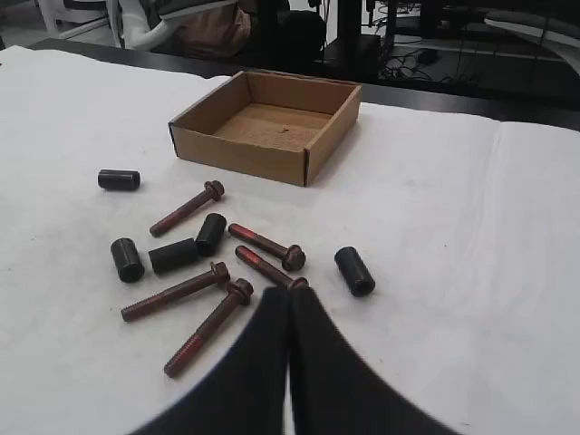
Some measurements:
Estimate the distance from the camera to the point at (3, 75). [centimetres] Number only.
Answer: 68.5
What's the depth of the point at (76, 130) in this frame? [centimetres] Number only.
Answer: 52.6
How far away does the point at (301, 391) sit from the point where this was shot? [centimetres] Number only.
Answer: 8.5
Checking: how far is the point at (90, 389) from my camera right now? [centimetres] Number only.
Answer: 26.0
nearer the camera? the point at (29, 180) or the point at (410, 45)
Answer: point at (29, 180)
